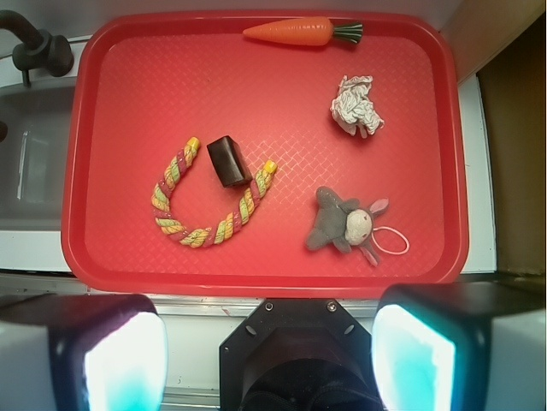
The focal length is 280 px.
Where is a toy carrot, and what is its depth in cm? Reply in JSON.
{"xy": [300, 32], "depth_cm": 28.8}
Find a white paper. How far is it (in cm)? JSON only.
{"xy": [355, 106], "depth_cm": 26.1}
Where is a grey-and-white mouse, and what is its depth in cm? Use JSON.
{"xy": [346, 225], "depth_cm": 25.2}
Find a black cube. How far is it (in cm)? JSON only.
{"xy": [227, 159], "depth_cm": 24.6}
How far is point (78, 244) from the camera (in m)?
0.279
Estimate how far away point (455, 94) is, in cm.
28.0
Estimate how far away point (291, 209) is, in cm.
28.4
